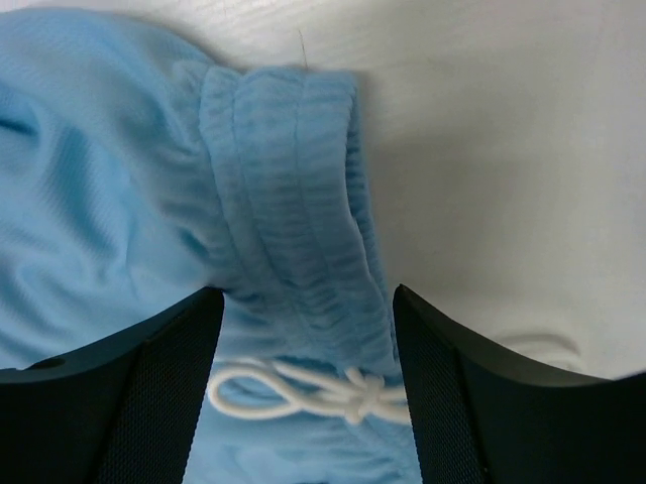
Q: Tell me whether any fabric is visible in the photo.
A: Yes, there is fabric.
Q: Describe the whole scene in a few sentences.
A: A piece of light blue fabric with a stitched, gathered band lies on a pale, slightly shiny surface. A white cord tied in a bow rests against the fabric near the bottom. Two black gripper fingers reach in from the lower left and lower right, on either side of the band.
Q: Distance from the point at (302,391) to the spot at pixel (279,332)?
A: 3.8 cm.
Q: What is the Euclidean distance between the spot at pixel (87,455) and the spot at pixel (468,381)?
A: 6.8 cm.
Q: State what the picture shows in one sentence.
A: The picture shows two black gripper fingers around part of a light blue garment or cloth with a tied white cord, on a pale surface.
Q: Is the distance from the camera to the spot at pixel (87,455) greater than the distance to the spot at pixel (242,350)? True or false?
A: False.
